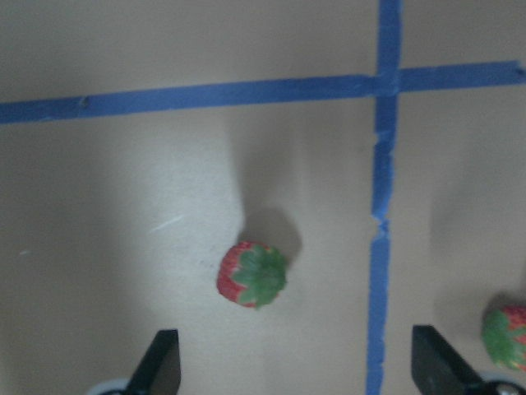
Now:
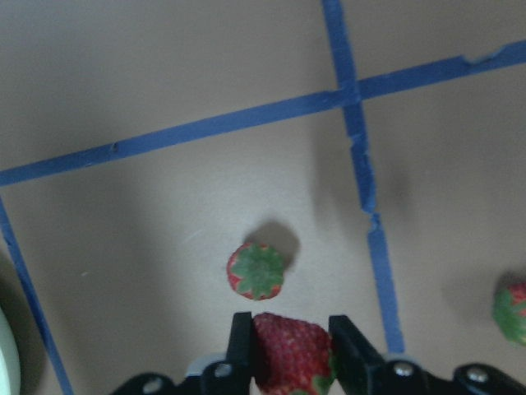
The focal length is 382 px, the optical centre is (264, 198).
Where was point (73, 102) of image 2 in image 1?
[30, 31]
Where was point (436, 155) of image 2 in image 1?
[462, 166]
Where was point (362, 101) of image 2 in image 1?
[399, 94]
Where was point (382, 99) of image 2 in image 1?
[420, 97]
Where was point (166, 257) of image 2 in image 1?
[134, 242]
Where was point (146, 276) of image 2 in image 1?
[105, 262]
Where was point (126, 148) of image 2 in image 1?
[98, 104]
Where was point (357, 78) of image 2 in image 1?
[399, 66]
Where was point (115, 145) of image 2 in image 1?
[86, 99]
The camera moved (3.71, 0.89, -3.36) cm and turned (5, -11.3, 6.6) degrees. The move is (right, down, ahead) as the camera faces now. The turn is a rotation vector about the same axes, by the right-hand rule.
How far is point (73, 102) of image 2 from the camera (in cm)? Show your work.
In image 1: (30, 31)
Lens distortion: small
Without the rotation = (30, 31) rotated by (-5, 11.3, -6.6) degrees = (115, 103)
Shift in x = 115 - 73 = 42 px
Pixels from centre = 115 - 264 = -149 px
Depth = (focal length * move right - pixels from centre * move ahead) / shift = (382 * 3.71 - (-149) * (-3.36)) / 42 = (1417.22 - 500.64) / 42 = 916.58 / 42 = 21.8 cm
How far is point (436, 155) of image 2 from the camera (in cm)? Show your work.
In image 1: (462, 166)
Lens distortion: small
Without the rotation = (462, 166) rotated by (-5, 11.3, -6.6) degrees = (564, 167)
Shift in x = 564 - 436 = 128 px
Pixels from centre = 564 - 264 = 300 px
Depth = (focal length * move right - pixels from centre * move ahead) / shift = (382 * 3.71 - 300 * (-3.36)) / 128 = (1417.22 - (-1008)) / 128 = 2425.22 / 128 = 18.9 cm
